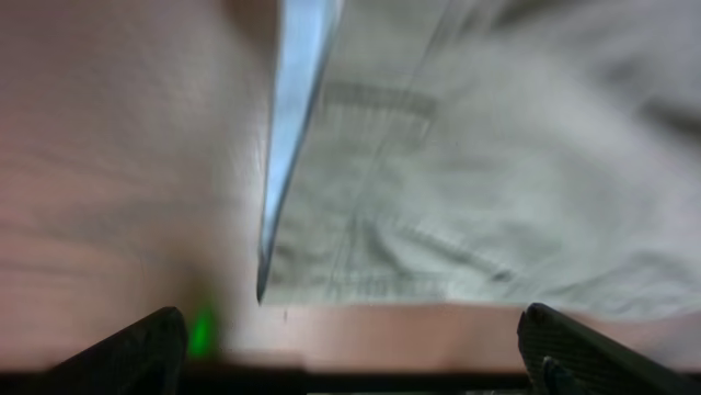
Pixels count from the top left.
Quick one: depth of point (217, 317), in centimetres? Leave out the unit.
25.7
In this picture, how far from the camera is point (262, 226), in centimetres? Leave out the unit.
20.2
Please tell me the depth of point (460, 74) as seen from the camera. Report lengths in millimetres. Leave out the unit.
156
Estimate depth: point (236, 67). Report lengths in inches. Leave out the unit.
5.6
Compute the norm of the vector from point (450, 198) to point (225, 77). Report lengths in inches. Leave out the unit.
5.3
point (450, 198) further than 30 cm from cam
no
